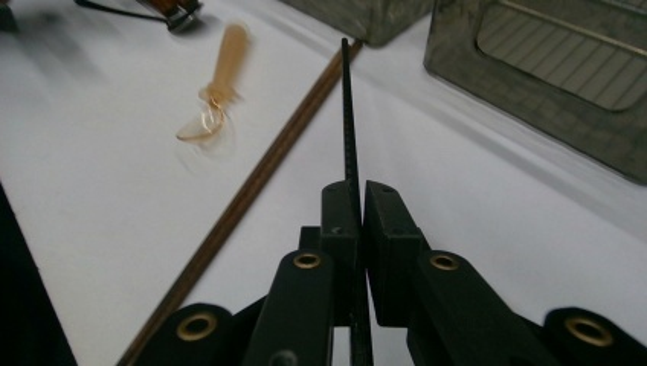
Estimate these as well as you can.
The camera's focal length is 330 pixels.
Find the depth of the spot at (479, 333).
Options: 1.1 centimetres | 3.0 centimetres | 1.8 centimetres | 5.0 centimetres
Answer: 5.0 centimetres
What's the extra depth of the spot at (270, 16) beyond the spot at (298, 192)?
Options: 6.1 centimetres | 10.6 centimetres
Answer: 10.6 centimetres
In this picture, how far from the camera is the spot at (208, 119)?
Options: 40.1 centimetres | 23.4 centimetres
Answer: 23.4 centimetres
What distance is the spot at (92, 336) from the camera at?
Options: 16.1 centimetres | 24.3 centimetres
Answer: 16.1 centimetres
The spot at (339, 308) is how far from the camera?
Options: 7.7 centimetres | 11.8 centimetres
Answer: 7.7 centimetres
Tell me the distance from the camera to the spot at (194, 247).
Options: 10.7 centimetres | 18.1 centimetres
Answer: 18.1 centimetres
